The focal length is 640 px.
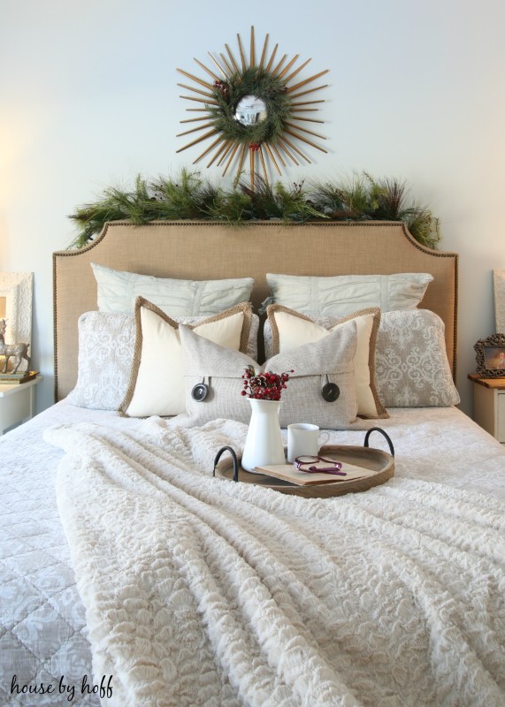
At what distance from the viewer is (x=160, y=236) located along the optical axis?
296 centimetres

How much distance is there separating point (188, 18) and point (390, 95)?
103 centimetres

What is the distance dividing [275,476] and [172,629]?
59 centimetres

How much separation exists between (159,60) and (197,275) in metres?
1.07

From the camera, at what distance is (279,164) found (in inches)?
122

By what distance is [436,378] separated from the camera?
248cm

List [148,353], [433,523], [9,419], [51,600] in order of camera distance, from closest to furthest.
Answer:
1. [51,600]
2. [433,523]
3. [148,353]
4. [9,419]

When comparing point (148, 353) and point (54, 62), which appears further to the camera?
point (54, 62)

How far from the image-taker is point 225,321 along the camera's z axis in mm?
2408

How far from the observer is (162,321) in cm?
238

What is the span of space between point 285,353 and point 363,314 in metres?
0.39

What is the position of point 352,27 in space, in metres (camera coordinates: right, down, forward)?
(0.47, -1.54, 3.04)

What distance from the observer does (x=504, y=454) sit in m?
1.76

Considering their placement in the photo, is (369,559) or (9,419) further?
(9,419)

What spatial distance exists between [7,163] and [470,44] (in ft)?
7.50

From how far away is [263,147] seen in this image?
3078 mm

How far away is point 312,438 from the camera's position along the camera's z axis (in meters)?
1.57

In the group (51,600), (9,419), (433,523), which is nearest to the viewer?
(51,600)

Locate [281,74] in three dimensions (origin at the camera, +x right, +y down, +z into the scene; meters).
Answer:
(0.14, -1.32, 3.03)

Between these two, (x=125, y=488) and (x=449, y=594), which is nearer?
(x=449, y=594)

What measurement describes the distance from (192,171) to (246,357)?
52.5 inches

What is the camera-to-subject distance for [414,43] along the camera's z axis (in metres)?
3.04

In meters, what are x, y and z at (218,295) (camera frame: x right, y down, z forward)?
(-0.15, -0.25, 2.74)
